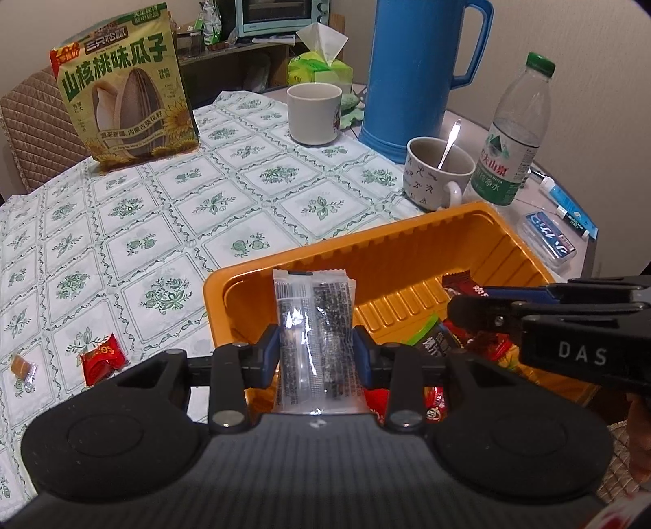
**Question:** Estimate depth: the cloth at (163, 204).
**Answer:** Close to 35.5 centimeters.

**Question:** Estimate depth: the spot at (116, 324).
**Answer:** Close to 24.0 centimeters.

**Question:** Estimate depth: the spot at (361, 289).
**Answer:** Close to 25.7 centimeters.

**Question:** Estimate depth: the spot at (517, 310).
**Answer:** Close to 12.2 centimeters.

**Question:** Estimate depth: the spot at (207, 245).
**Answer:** Close to 30.9 centimeters.

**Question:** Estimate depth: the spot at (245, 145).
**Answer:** Close to 45.2 centimeters.

